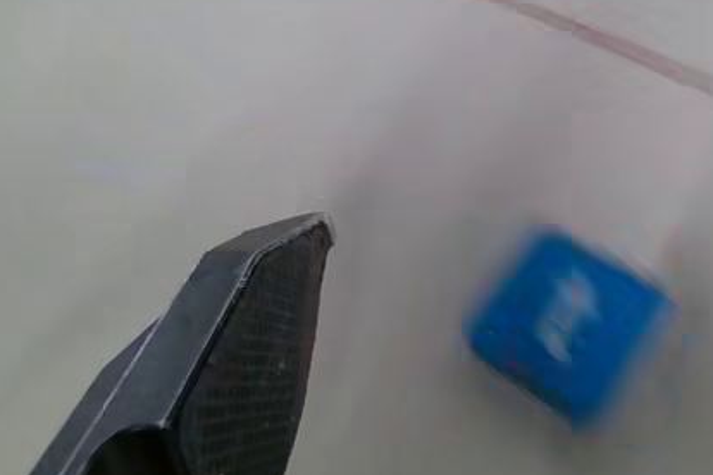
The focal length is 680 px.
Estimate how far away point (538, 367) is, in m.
0.120
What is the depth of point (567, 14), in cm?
18.5
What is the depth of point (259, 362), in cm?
7.4
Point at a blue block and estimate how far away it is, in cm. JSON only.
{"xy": [562, 326], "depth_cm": 12.2}
